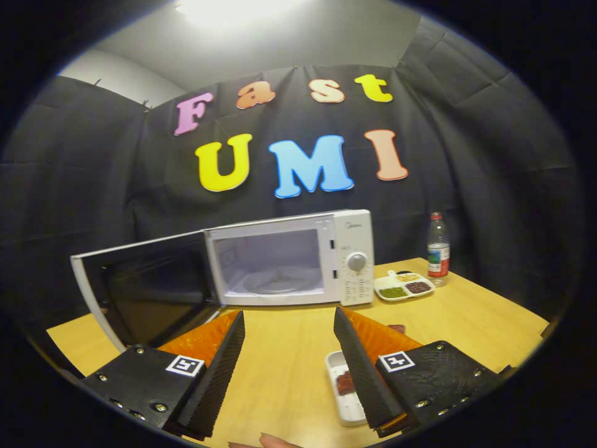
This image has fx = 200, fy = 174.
<question>The white divided dish near [403, 286] — depth? No need to be exact.</question>
<answer>Around 18 inches</answer>
<question>How far away from the viewer does the surface at [385, 140] sit? No need to be exact.</question>
<answer>Around 33 inches</answer>
<question>Give me the range from the camera to the surface at [413, 198]. No need to be exact.</question>
<answer>Around 32 inches</answer>
